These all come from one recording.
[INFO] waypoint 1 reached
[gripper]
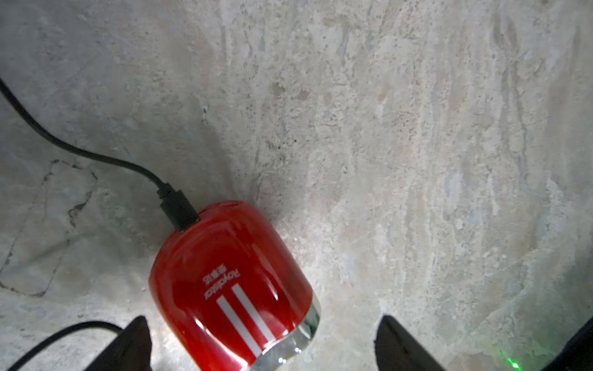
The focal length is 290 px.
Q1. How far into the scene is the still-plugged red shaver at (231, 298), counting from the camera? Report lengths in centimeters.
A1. The range from the camera to the still-plugged red shaver at (231, 298) is 10.9 cm.

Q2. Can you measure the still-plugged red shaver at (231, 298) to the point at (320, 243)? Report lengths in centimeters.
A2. The estimated distance from the point at (320, 243) to the still-plugged red shaver at (231, 298) is 6.3 cm.

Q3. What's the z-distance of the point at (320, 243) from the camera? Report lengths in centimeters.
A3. The scene depth at the point at (320, 243) is 15.9 cm.

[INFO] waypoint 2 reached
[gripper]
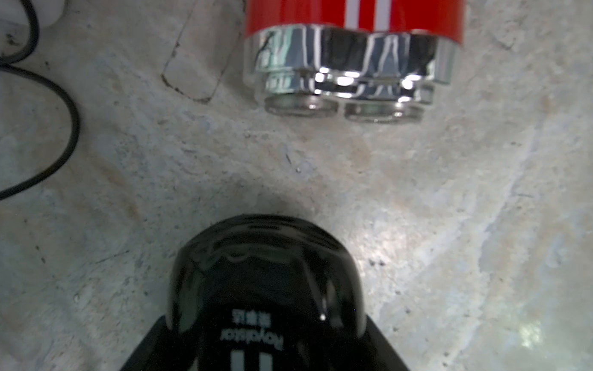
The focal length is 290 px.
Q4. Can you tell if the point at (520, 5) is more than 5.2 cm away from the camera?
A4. Yes.

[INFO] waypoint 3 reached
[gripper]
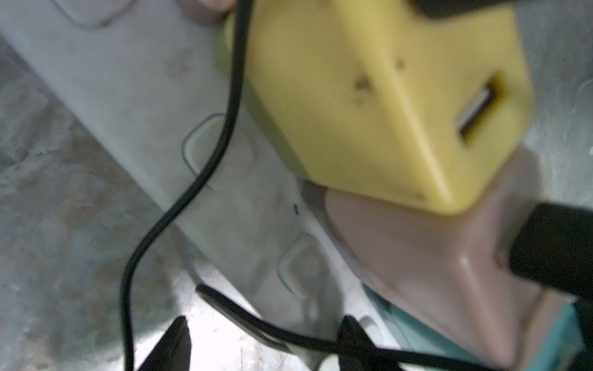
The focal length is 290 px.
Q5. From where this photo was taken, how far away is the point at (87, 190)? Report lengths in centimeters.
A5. The distance between the lens and the point at (87, 190) is 8.0 cm.

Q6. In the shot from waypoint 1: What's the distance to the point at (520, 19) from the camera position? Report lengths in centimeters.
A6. Seen from the camera, the point at (520, 19) lies at a depth of 18.5 cm.

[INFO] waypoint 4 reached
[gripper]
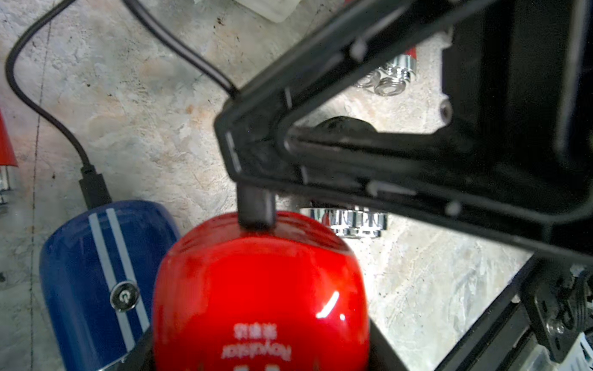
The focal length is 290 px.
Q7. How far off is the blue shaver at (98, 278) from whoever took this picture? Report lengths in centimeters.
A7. The camera is separated from the blue shaver at (98, 278) by 10.4 cm.

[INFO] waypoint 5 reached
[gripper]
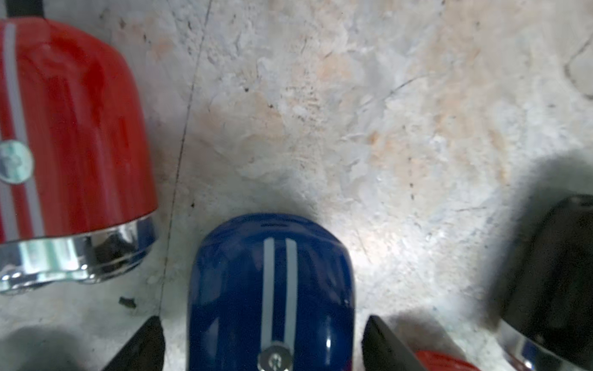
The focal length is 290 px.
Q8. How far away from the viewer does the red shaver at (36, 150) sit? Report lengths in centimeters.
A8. The camera is separated from the red shaver at (36, 150) by 6.6 cm.

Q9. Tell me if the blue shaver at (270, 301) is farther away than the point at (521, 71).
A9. No.

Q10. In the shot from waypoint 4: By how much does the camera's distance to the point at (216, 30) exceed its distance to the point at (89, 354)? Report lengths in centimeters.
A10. Compared with the point at (89, 354), the point at (216, 30) is farther from the lens by 6.2 cm.

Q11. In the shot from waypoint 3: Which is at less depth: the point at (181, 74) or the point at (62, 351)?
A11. For the point at (181, 74) versus the point at (62, 351), closer to the camera is the point at (181, 74).

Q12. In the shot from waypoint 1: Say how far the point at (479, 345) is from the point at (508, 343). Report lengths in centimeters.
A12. Measured point to point, the point at (479, 345) and the point at (508, 343) are 2.6 cm apart.

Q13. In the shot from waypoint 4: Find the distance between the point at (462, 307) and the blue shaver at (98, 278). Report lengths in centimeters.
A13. Measured in 3D, the distance from the point at (462, 307) to the blue shaver at (98, 278) is 26.3 cm.

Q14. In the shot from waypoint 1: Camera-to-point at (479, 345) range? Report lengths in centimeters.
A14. The point at (479, 345) lies at roughly 21.2 cm from the camera.

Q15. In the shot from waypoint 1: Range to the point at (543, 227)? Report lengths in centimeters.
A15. The point at (543, 227) is at a depth of 21.8 cm.

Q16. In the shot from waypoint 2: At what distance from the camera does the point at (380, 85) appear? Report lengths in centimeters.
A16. The point at (380, 85) sits 7.1 cm from the camera.

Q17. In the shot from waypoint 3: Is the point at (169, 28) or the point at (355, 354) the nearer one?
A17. Out of the point at (169, 28) and the point at (355, 354), closest to the camera is the point at (169, 28).

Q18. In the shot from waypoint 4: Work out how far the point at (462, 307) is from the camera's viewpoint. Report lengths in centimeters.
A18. The point at (462, 307) lies at roughly 25.6 cm from the camera.

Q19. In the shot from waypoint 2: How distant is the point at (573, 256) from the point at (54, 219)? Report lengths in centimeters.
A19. Taking depth into account, the point at (54, 219) and the point at (573, 256) are 18.5 cm apart.

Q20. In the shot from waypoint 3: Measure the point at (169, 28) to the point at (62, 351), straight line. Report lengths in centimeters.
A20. The point at (169, 28) and the point at (62, 351) sit about 9.6 cm from each other.

